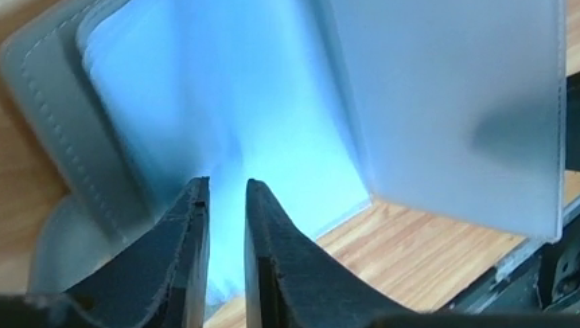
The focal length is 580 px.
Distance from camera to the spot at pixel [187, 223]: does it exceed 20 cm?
nope
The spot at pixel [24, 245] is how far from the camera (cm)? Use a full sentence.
In camera coordinates, the spot at pixel [24, 245] has a depth of 12.8 cm.
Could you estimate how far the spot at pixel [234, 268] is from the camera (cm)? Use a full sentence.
Along the camera's viewing axis, the spot at pixel [234, 268] is 16.7 cm out.
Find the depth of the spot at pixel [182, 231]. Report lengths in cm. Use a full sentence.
The camera is separated from the spot at pixel [182, 231] by 10.5 cm.
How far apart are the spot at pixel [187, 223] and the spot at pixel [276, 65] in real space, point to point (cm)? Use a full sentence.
The vector from the spot at pixel [187, 223] to the spot at pixel [276, 65] has a length of 5.5 cm.
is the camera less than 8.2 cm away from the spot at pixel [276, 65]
nope
